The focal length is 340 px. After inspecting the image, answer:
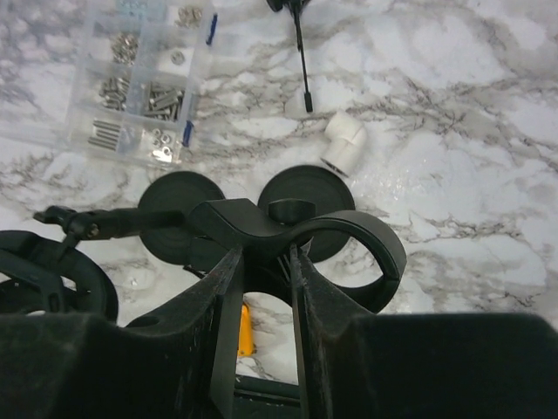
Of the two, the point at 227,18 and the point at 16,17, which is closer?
the point at 227,18

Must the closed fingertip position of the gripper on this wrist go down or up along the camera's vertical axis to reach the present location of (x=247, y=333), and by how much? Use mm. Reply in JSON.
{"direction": "down", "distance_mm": 116}

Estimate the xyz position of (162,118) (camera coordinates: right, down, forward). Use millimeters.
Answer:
(-139, -109, 399)

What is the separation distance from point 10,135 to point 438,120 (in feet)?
1.707

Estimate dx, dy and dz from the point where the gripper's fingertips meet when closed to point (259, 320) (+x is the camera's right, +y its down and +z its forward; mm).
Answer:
(-19, 107, 248)

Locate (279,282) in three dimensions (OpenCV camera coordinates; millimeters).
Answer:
(-1, 33, 161)

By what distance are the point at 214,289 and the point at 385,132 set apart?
0.335 m

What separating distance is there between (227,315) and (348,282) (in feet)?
1.001

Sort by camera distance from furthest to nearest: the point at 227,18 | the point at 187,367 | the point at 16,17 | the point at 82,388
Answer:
the point at 16,17, the point at 227,18, the point at 187,367, the point at 82,388

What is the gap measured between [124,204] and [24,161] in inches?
5.68

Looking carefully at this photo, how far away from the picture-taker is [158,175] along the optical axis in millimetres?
409

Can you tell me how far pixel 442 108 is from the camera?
1.241 ft

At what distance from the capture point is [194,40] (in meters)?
0.402

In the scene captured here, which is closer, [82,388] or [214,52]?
[82,388]

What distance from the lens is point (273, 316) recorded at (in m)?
0.396

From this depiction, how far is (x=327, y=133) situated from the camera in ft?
1.196

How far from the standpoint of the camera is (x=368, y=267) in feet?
1.265

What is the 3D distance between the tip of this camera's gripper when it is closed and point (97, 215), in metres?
0.150

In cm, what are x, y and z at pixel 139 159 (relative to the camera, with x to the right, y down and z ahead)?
(-17.0, -6.2, 40.6)

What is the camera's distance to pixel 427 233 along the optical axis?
379mm

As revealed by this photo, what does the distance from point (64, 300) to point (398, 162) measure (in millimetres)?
334

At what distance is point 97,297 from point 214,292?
137 millimetres

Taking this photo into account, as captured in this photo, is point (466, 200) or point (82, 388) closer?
point (82, 388)

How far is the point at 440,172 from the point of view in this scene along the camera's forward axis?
378mm

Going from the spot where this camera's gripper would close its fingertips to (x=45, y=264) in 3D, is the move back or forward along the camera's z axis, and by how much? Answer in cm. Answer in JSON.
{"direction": "forward", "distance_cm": 4.9}

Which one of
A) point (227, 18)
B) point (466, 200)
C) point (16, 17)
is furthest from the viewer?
point (16, 17)

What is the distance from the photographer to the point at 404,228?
38.2cm
